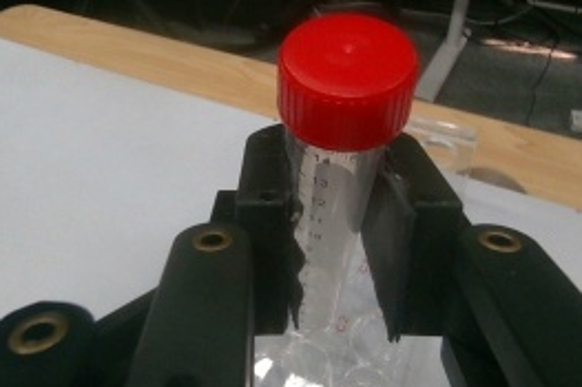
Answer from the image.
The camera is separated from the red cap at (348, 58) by 5.9 cm.
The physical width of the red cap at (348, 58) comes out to 1.6 cm.
